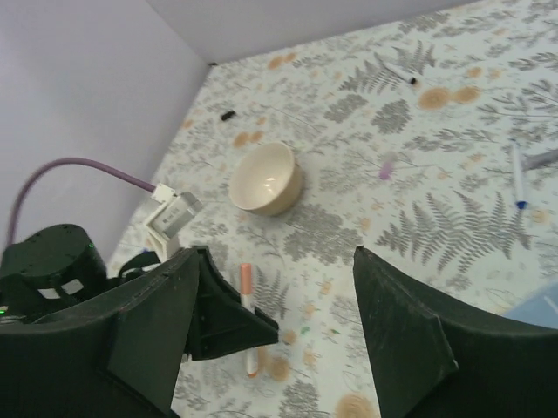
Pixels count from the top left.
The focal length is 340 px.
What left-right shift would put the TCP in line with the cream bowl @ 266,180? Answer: 0.8 inches left
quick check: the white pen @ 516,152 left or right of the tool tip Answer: Right
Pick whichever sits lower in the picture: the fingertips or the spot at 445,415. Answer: The spot at 445,415
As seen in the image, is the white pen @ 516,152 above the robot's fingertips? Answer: Yes
